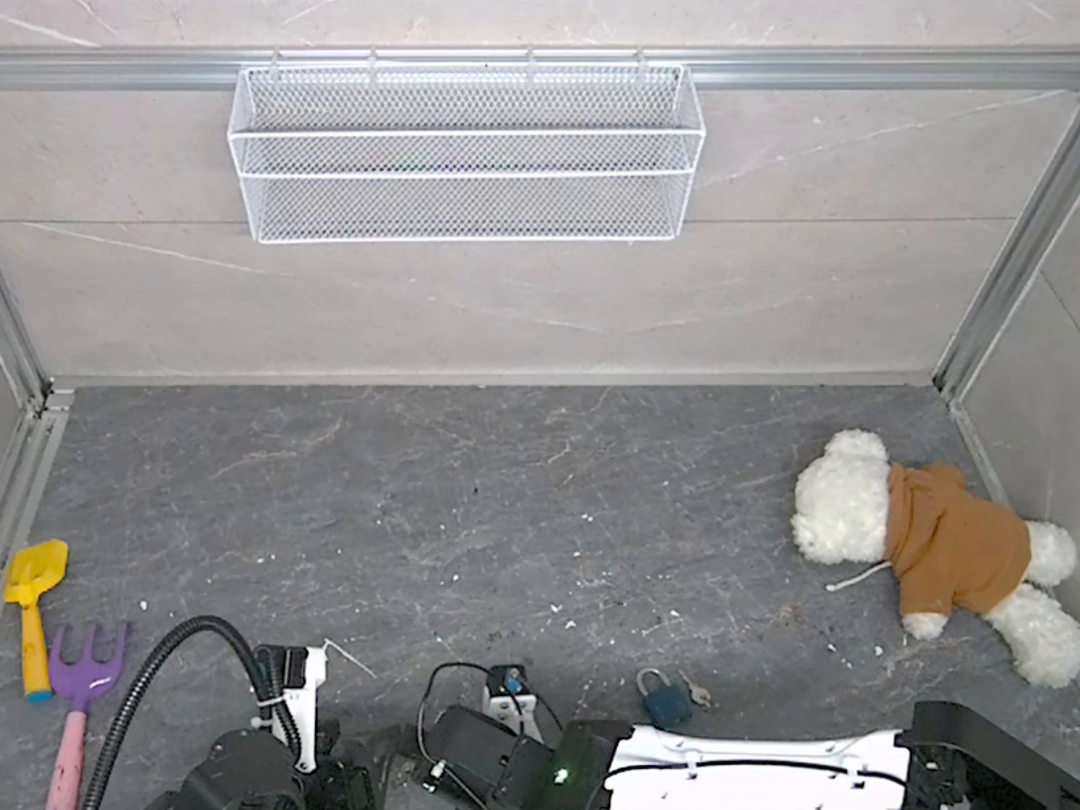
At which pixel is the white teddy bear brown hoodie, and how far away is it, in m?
(948, 547), 0.978 m
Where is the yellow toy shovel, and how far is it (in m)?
(37, 569), 1.033 m
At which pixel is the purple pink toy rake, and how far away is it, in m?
(93, 676), 0.957 m
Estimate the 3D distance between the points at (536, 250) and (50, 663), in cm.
68.8
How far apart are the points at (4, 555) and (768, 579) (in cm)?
85.3
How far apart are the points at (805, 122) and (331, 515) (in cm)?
65.8
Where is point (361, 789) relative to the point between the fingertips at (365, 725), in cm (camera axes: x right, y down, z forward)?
0.5, 2.4, -8.9
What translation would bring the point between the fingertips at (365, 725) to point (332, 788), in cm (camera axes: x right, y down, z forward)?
-1.5, 1.8, -10.4
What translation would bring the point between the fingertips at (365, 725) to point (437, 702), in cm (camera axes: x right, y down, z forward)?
5.8, 1.5, 14.4
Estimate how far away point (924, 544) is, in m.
0.981
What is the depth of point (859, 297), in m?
1.179
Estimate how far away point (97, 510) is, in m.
1.112
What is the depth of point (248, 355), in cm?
124.9
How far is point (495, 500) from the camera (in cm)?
111.7
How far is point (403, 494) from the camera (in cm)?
111.8
